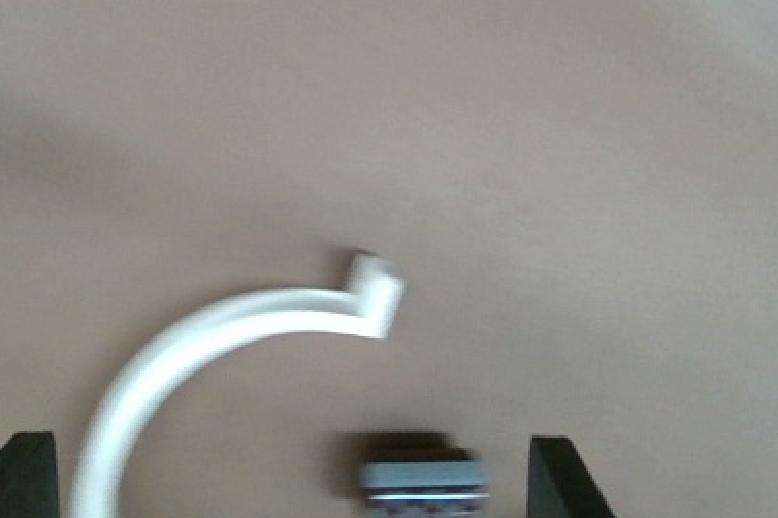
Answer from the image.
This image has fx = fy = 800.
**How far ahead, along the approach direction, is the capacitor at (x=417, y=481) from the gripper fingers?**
14.0 centimeters

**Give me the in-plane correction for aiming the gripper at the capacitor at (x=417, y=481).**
right by 3.9 centimeters, down by 6.8 centimeters

